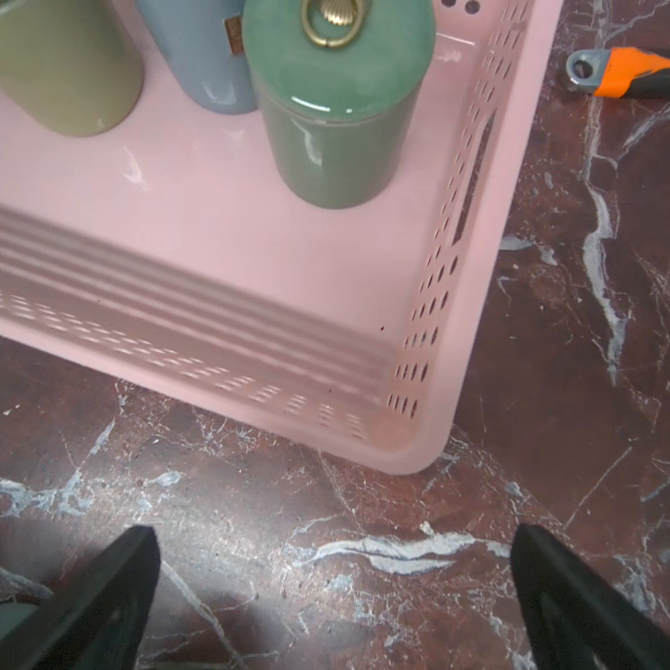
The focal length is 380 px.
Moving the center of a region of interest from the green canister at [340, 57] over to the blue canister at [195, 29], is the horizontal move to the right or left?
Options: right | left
left
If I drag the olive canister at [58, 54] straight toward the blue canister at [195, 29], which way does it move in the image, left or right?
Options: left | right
right
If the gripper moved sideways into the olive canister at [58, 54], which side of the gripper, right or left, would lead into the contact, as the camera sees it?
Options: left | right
left
